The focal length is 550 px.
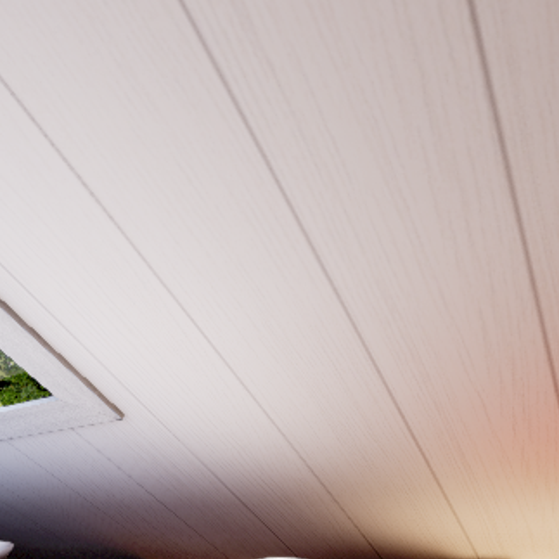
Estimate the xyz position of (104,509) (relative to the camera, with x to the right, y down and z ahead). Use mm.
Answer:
(-500, 660, 1464)

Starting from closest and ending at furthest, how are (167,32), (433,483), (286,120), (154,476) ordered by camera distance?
(167,32), (286,120), (433,483), (154,476)

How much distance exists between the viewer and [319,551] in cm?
143

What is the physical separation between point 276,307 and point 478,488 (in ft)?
1.98

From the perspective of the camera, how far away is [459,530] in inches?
48.2

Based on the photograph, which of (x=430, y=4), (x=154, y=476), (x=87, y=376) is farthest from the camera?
(x=154, y=476)

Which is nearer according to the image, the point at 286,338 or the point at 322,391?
the point at 286,338

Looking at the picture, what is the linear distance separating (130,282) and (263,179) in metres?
0.28

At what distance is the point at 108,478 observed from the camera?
52.0 inches

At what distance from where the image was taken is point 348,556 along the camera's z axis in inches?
55.9

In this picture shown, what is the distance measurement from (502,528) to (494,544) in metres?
0.08

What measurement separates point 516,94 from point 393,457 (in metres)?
0.70

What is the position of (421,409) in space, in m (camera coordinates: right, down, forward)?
(0.24, 0.23, 0.95)

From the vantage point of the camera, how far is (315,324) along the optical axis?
847 mm

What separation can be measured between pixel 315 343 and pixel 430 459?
37cm

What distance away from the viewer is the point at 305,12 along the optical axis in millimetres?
571

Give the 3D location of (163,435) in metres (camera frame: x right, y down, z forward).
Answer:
(-0.25, 0.34, 1.13)

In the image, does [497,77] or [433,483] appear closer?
[497,77]

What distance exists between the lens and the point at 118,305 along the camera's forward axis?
877 mm

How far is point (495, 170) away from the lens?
65 cm

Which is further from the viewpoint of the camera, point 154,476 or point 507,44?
point 154,476

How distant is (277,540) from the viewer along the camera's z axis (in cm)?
142

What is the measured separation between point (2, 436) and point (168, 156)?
915mm
